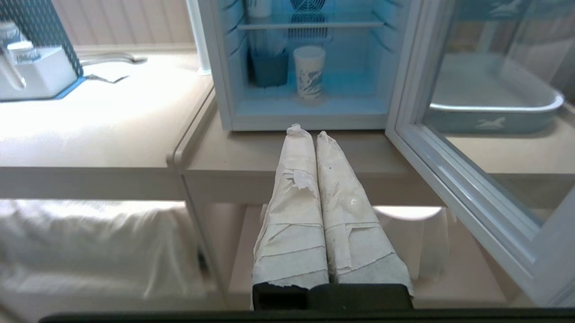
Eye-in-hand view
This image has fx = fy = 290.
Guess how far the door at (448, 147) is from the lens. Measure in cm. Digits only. 46.4
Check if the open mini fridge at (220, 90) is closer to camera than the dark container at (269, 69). Yes
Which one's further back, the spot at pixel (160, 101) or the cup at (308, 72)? spot at pixel (160, 101)
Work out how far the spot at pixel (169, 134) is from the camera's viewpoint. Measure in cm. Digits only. 65.2
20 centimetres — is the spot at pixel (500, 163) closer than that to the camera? No
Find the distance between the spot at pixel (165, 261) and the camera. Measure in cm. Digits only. 87.5
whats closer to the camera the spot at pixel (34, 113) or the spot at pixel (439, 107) spot at pixel (439, 107)
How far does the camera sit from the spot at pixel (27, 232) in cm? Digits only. 91.5
